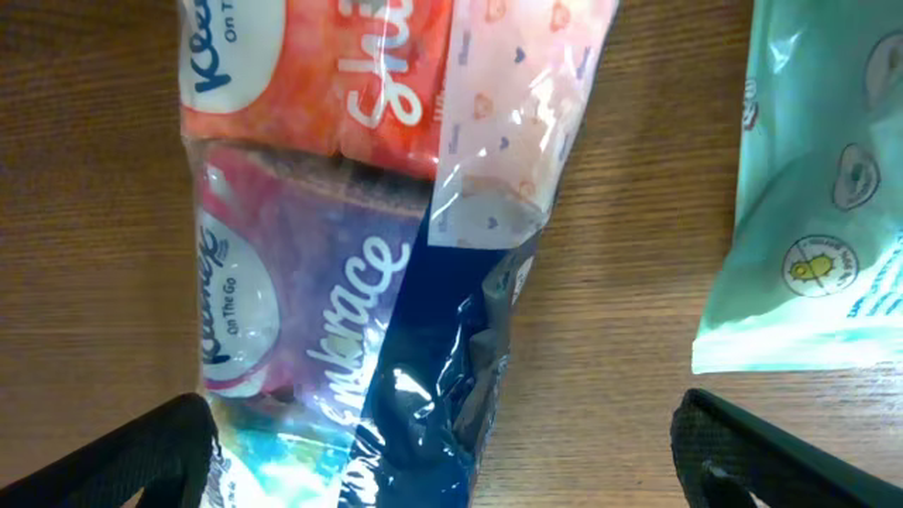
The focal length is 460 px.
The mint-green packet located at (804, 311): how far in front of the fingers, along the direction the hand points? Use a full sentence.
Looking down the gripper's axis, the fingertips are behind the mint-green packet located at (804, 311) by 1.0 cm.
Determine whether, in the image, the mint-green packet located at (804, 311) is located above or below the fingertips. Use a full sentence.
In the image, the mint-green packet located at (804, 311) is above the fingertips.
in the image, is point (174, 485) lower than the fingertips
Yes.
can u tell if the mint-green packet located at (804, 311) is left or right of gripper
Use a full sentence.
To grasp the mint-green packet located at (804, 311), the jaws have to slide right.
